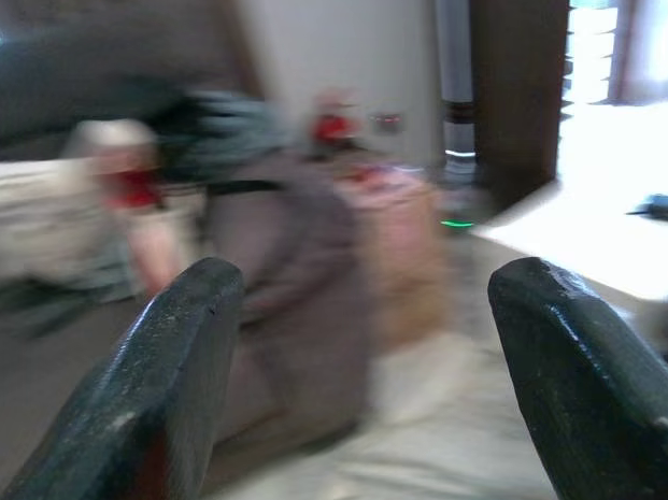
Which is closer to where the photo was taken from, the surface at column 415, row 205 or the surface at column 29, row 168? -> The surface at column 29, row 168
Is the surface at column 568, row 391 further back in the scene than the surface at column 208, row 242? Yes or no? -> No
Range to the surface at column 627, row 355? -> 61 millimetres
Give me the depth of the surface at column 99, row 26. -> 982 millimetres
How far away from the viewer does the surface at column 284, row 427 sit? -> 862 millimetres
